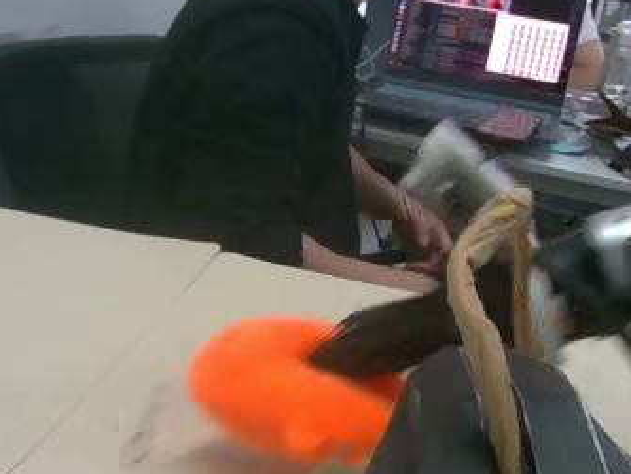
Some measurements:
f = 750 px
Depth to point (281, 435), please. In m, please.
The range from the camera to point (281, 435) is 0.317 metres.
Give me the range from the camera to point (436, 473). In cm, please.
From the lens, point (436, 473) is about 6.2 centimetres away.
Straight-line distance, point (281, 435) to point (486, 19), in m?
The real-world distance between point (281, 435) and point (486, 19) is approximately 1.054 metres.
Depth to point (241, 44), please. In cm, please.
The distance from the camera to point (241, 44) is 83.2 centimetres.
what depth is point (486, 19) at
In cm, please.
Measured from the camera, point (486, 19) is 123.2 centimetres away.
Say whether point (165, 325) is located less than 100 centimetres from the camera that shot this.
Yes
